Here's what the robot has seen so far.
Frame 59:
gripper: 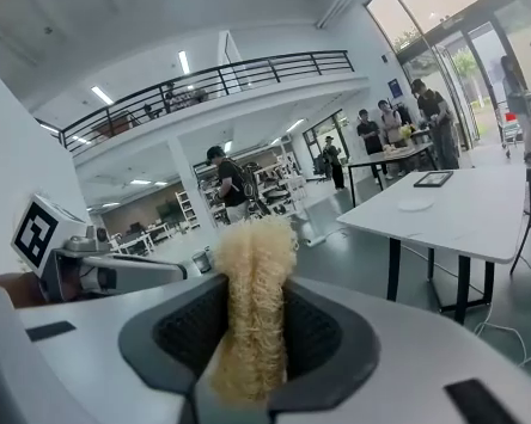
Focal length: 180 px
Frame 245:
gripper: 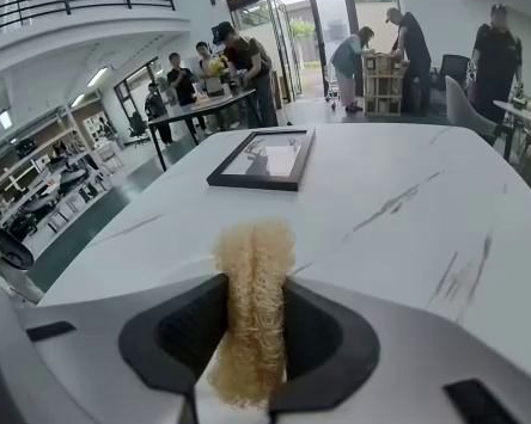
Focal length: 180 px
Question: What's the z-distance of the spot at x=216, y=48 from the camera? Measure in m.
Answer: 3.01

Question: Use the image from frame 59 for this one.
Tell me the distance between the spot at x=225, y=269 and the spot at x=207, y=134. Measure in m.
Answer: 4.84

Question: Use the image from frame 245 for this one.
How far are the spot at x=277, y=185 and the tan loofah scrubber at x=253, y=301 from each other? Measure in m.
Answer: 0.18

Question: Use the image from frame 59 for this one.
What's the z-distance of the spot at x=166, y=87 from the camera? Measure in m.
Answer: 2.98

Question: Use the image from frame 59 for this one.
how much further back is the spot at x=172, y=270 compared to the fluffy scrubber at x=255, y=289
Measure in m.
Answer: 0.09

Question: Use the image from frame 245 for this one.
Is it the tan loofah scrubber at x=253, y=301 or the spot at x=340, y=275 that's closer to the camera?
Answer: tan loofah scrubber at x=253, y=301

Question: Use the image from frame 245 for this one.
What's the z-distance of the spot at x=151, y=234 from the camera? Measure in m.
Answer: 0.23

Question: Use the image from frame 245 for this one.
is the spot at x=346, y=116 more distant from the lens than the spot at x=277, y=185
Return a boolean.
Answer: True

